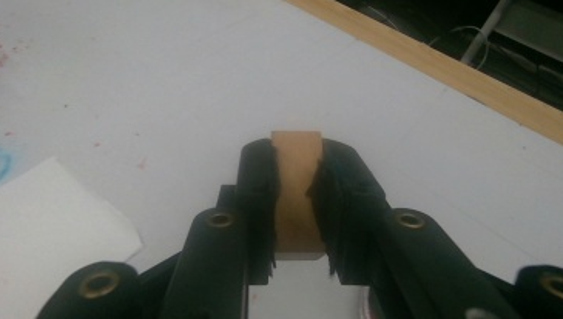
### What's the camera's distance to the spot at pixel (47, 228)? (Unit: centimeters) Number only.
21.6

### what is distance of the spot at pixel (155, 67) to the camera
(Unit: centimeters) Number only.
33.3

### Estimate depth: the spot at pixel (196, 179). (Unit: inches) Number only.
10.1

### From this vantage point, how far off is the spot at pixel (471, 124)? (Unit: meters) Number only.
0.341

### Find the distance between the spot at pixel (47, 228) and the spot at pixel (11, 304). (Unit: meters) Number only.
0.048

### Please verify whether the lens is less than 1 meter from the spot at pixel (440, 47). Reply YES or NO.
NO

